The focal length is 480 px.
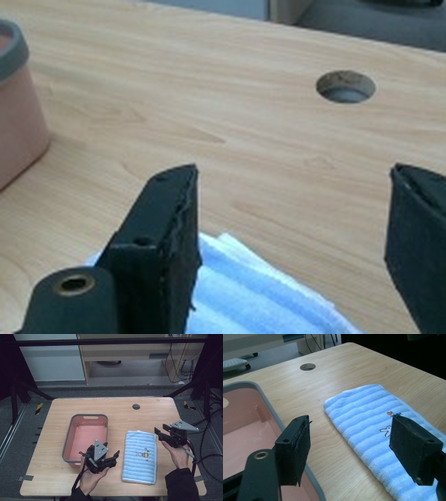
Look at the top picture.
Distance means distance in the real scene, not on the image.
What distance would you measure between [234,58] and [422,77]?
0.554 feet

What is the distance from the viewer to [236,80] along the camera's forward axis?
41.8cm

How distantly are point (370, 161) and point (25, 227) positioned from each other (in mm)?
233

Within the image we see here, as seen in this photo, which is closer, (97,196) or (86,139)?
(97,196)

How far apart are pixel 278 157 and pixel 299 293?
0.423 ft

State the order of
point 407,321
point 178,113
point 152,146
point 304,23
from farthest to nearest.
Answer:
point 304,23
point 178,113
point 152,146
point 407,321

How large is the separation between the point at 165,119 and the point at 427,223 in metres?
0.318

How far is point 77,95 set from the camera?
0.422m

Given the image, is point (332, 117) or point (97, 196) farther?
point (332, 117)

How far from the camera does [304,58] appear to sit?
436mm

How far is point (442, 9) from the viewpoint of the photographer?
1696 mm

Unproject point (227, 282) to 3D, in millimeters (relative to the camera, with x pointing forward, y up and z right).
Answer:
(243, -59, 3)

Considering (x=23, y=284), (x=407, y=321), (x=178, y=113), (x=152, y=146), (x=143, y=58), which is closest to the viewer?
(x=407, y=321)

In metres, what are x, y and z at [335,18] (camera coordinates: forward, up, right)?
(1.718, 0.540, 0.410)

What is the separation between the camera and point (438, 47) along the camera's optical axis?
1.522m

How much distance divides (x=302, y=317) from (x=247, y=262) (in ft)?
0.140

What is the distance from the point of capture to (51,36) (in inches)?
20.00

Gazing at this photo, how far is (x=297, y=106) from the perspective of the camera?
0.382 m

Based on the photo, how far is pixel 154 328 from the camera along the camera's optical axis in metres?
0.073

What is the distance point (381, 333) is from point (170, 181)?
7.34 inches

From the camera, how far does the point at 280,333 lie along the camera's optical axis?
217mm

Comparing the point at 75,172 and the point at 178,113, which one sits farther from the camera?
the point at 178,113

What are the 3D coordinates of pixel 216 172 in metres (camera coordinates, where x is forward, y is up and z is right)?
(0.333, -0.004, -0.004)
